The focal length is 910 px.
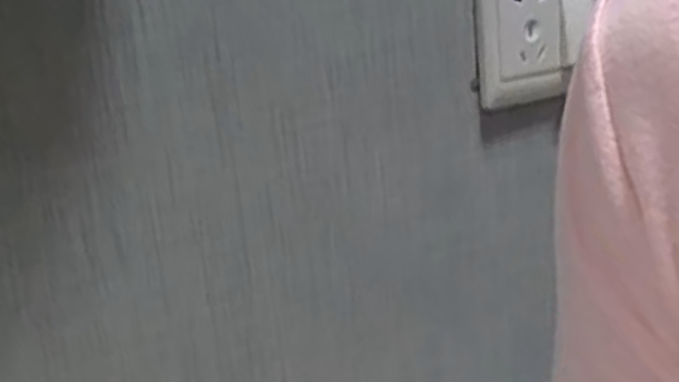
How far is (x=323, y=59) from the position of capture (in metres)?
0.478

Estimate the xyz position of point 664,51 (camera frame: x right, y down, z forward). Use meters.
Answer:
(0.081, -0.035, 0.230)

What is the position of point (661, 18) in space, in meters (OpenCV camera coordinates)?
(0.081, -0.044, 0.234)

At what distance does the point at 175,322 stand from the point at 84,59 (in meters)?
0.142

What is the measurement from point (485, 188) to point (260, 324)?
0.524ft

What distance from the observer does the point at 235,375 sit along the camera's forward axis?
0.487 m

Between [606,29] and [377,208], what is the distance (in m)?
0.273

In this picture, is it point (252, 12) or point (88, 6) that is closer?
point (88, 6)

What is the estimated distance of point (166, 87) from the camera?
0.436m

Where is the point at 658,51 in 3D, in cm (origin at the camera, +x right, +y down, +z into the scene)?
(8.0, -3.5, 23.1)

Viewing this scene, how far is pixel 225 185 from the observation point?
461mm

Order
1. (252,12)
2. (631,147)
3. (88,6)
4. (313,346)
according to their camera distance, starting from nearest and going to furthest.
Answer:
(631,147), (88,6), (252,12), (313,346)

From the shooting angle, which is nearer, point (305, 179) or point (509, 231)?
point (305, 179)

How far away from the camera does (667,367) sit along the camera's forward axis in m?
0.248

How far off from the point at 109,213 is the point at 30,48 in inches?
3.41

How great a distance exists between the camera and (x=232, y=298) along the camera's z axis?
1.562 feet

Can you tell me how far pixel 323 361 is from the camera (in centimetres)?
51.6

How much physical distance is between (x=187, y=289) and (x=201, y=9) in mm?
142

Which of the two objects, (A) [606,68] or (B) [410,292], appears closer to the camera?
(A) [606,68]

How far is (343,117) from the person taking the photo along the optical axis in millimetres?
490

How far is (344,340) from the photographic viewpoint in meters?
0.521

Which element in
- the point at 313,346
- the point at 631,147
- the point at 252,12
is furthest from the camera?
the point at 313,346

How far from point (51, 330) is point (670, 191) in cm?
30.9
